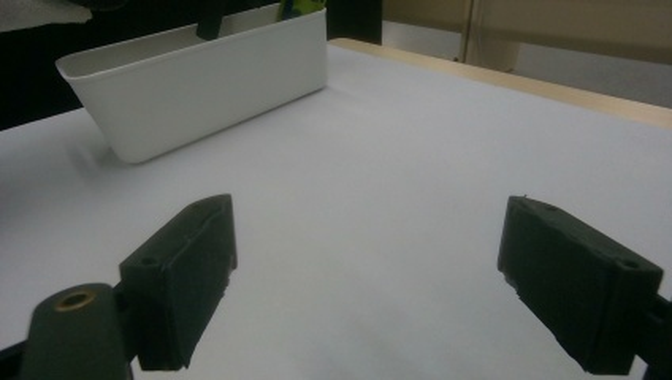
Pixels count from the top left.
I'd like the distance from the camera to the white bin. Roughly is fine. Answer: 32 centimeters
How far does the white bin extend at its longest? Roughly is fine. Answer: 25 centimeters
